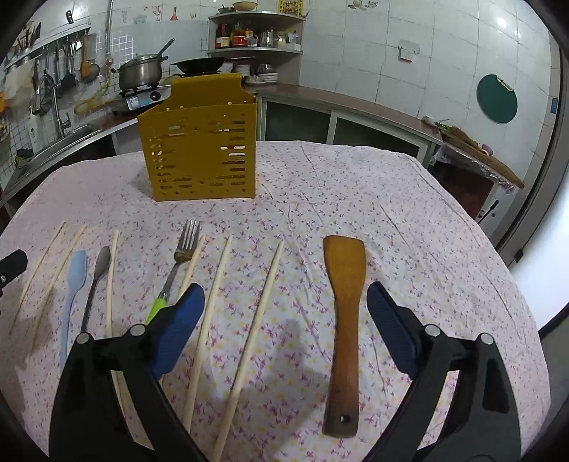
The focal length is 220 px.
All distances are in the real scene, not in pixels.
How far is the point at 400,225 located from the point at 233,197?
0.235 metres

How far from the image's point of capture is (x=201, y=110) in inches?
8.42

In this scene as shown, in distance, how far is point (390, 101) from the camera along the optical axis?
1245 mm

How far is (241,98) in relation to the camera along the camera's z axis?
27.4 centimetres

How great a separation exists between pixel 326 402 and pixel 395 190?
345mm

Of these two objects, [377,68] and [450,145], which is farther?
[377,68]

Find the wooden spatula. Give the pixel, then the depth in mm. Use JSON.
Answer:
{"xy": [344, 302], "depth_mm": 186}

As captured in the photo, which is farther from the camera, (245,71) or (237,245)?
(245,71)

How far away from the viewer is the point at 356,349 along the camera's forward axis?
5.97 inches

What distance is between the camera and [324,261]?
22.6 cm

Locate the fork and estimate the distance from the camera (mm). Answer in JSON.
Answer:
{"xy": [178, 263], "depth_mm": 206}

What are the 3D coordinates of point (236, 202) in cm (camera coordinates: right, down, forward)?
(-6.4, -3.3, 29.1)

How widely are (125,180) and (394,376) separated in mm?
466

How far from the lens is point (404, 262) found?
0.230m

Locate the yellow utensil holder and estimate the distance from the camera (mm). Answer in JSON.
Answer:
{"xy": [199, 142], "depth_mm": 240}

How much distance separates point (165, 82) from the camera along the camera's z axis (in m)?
1.031

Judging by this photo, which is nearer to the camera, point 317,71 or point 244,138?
point 244,138

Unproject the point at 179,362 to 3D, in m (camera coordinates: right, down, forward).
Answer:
(-0.082, 0.107, 0.134)

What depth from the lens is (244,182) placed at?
11.31 inches

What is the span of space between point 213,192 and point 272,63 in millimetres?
1830
